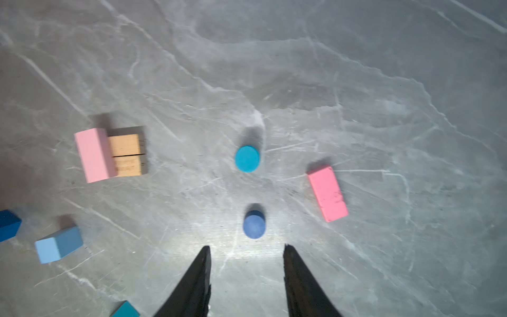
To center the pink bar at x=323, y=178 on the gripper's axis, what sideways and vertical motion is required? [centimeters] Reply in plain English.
The in-plane displacement from the gripper axis to the pink bar at x=323, y=178 amounts to 9.3 centimeters to the right and 3.4 centimeters down.
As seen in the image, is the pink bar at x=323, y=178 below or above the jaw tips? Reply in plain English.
The pink bar at x=323, y=178 appears above the jaw tips in the image.
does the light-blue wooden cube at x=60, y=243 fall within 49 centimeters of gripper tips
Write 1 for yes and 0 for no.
1
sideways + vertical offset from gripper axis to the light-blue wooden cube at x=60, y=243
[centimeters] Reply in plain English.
Move the gripper 24.8 centimeters to the left and 12.0 centimeters down.
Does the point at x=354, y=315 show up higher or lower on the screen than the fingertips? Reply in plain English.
In the photo, the point at x=354, y=315 appears lower than the fingertips.
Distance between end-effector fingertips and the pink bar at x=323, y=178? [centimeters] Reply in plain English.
The gap is 15.2 centimeters.
